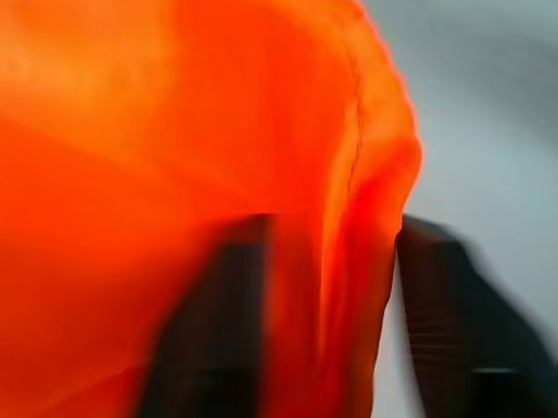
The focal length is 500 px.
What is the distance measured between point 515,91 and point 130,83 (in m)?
0.18

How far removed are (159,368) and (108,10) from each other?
10.3cm

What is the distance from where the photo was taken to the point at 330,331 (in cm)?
8.6

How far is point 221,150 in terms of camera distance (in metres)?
0.12

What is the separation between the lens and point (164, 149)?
0.397 ft

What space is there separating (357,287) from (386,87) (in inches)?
1.83

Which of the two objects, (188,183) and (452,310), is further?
(188,183)

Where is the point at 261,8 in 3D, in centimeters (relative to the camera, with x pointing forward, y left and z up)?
(12.1, 0.4, 5.0)

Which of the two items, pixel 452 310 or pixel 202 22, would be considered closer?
pixel 452 310

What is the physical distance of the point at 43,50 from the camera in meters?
0.13

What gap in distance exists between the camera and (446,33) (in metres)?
0.24

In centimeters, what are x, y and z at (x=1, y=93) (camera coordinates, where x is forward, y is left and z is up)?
(12.2, 6.9, 2.9)

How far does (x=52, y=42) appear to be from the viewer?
0.13 m

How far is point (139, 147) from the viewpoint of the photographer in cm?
12.1

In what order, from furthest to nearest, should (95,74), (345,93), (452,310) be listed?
(95,74), (345,93), (452,310)

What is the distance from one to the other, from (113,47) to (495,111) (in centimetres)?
16.4

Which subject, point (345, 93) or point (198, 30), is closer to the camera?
point (345, 93)

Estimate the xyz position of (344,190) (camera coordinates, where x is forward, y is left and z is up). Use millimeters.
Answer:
(93, -12, 3)

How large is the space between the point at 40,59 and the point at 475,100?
0.569 feet

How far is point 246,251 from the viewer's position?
0.08m

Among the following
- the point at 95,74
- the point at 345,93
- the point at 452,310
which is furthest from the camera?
the point at 95,74

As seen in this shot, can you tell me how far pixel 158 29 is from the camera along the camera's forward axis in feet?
0.43

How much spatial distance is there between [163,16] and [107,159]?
4.2 cm
